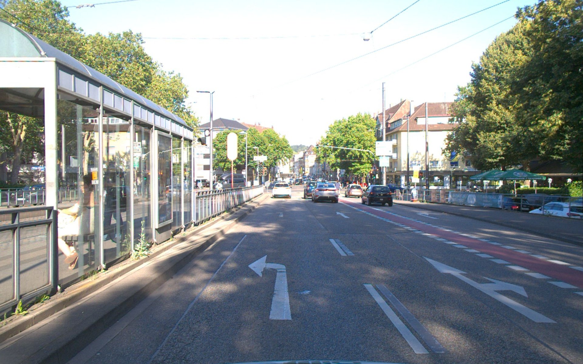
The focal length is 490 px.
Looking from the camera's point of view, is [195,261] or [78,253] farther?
[195,261]

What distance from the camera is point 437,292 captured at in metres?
6.94

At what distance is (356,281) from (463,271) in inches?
88.8

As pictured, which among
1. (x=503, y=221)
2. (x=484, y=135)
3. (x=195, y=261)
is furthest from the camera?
(x=484, y=135)

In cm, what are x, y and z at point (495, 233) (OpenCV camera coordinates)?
(638, 166, 1570)

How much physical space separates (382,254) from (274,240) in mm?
3380

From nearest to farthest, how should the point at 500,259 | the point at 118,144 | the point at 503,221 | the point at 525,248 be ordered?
the point at 118,144 < the point at 500,259 < the point at 525,248 < the point at 503,221

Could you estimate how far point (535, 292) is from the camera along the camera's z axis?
23.3ft

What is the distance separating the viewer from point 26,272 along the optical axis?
22.6ft

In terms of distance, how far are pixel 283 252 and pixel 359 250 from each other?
5.95 ft

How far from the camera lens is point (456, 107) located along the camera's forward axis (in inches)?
3080

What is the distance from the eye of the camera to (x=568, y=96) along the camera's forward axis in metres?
29.1

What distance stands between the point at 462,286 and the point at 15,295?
19.3ft

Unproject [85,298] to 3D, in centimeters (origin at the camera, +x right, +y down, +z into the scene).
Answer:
(-251, 137, 585)

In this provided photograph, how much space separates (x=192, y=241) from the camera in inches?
450

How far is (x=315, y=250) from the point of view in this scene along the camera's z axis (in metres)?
11.3

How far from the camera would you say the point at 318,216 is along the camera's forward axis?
22501 millimetres

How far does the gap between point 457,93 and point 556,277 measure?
235ft

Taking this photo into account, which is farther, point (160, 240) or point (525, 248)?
point (525, 248)

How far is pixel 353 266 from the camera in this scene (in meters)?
9.00

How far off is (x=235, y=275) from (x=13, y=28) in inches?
181

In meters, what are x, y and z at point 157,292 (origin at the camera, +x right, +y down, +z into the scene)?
(-1.92, 1.50, 6.76)

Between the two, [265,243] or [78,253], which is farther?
[265,243]
